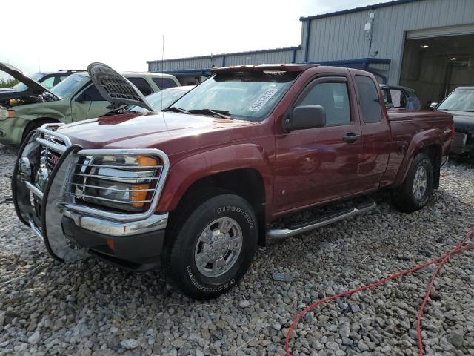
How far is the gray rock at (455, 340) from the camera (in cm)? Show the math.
Edge pixels: (447, 339), (464, 339)
Physical size ≈ 11.5 cm
Apparent size = 464 − 447 = 17 px
Focal length ≈ 380 px
Depth = focal length × physical size / apparent size = 380 × 11.5 / 17 = 257.1 cm
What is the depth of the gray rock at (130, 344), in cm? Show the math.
Edge pixels: (121, 346), (138, 342)
Physical size ≈ 11.4 cm
Apparent size = √((138 − 121)² + (346 − 342)²) = 17 px
Depth = focal length × physical size / apparent size = 380 × 11.4 / 17 = 254.8 cm
